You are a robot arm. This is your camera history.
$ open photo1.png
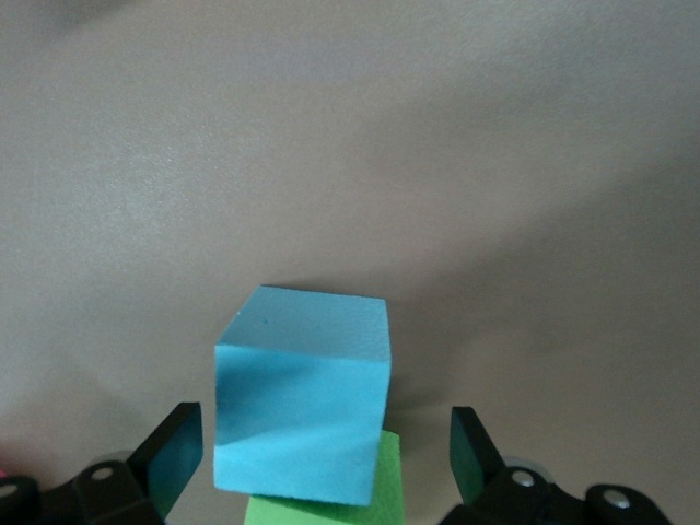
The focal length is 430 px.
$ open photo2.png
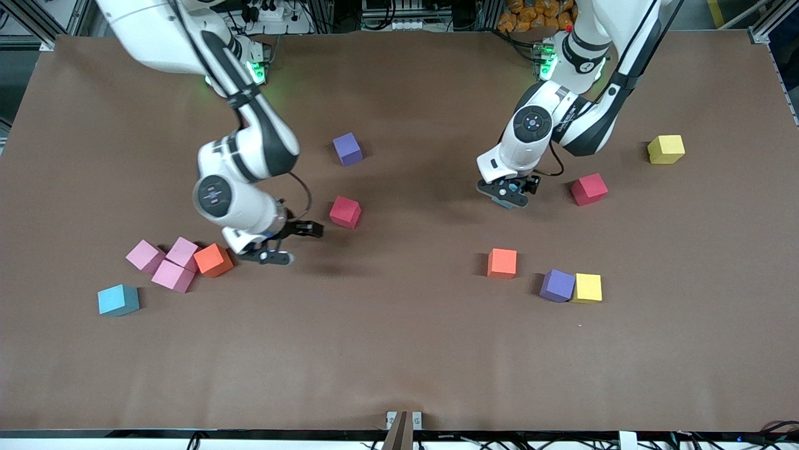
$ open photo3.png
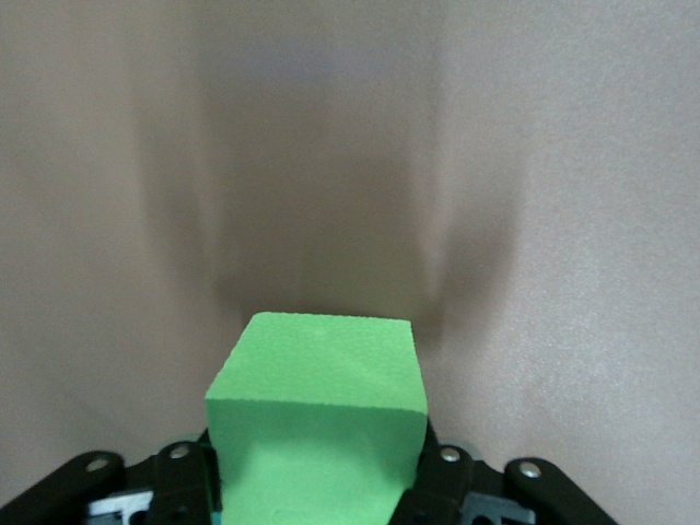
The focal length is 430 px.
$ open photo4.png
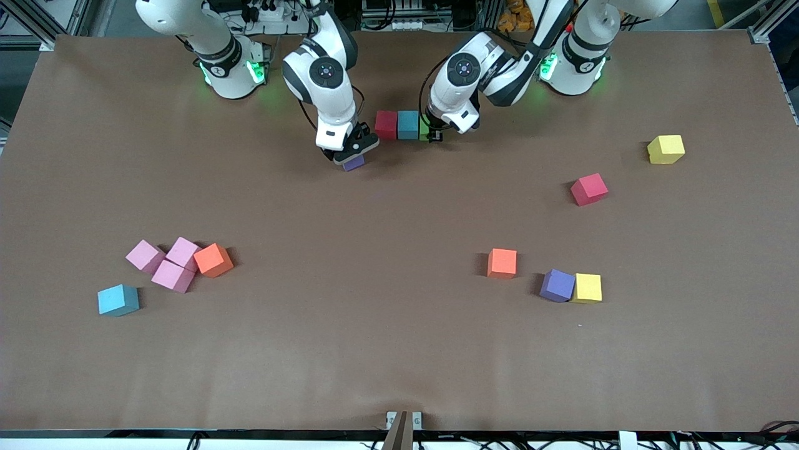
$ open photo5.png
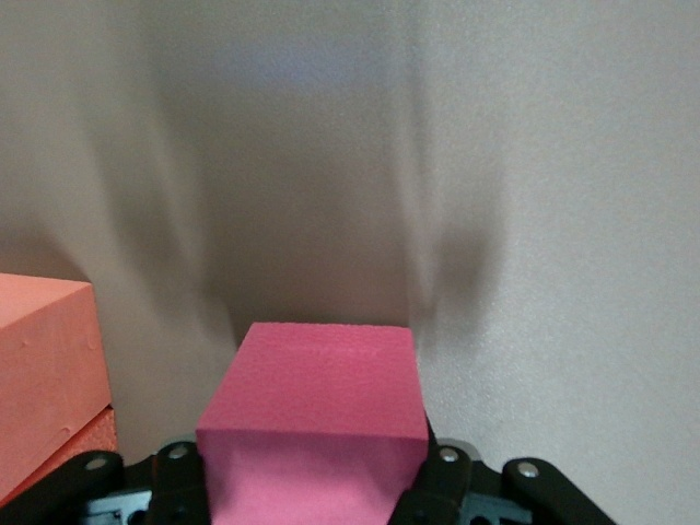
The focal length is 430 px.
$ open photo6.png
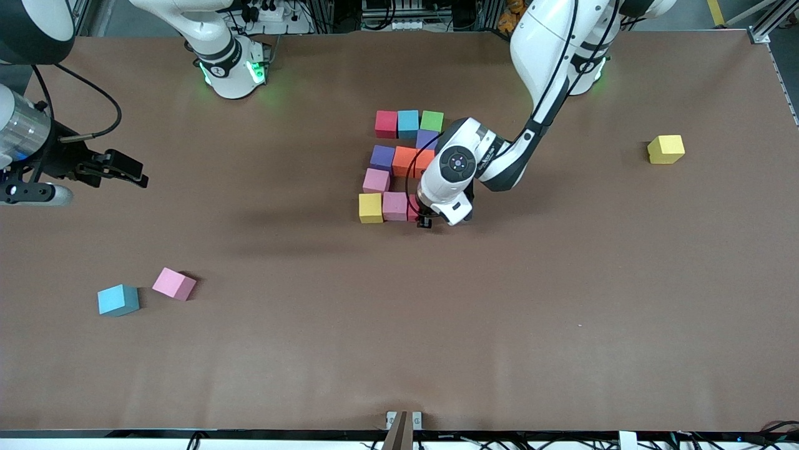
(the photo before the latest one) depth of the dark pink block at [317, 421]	4 in
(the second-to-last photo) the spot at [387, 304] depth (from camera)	6 in
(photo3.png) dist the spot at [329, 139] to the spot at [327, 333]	3 in
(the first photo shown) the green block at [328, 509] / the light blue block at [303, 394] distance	2 in
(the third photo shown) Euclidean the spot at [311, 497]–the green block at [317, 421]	1 in
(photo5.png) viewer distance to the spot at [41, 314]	6 in
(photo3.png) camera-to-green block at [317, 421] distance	4 in
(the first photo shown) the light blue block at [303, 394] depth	6 in
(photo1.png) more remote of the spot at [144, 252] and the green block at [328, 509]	the spot at [144, 252]
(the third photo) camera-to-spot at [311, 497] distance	5 in
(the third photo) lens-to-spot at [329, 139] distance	6 in
